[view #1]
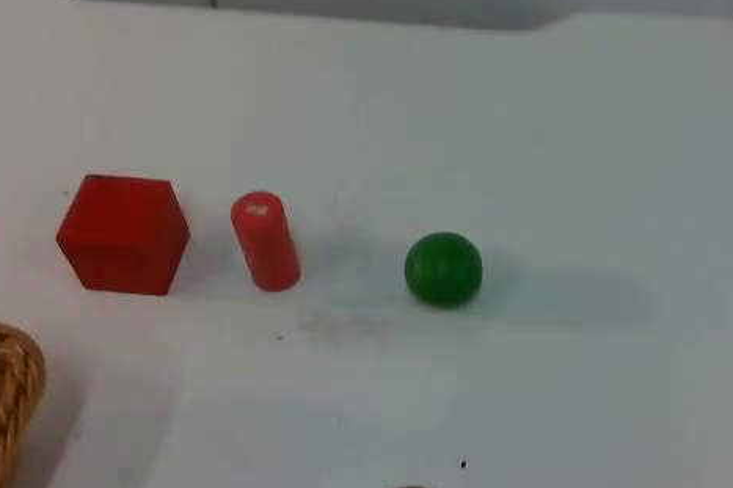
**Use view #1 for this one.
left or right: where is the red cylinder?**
left

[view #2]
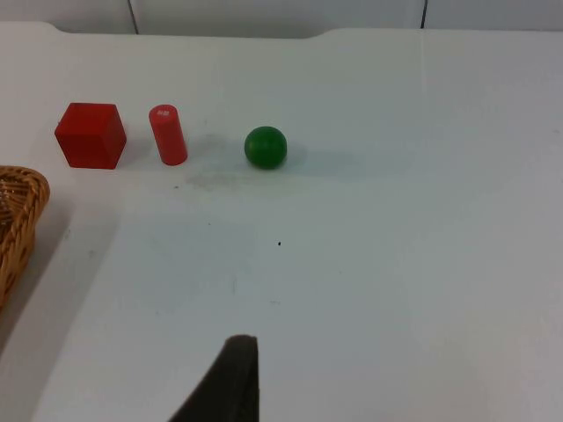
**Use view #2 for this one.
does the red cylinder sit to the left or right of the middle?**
left

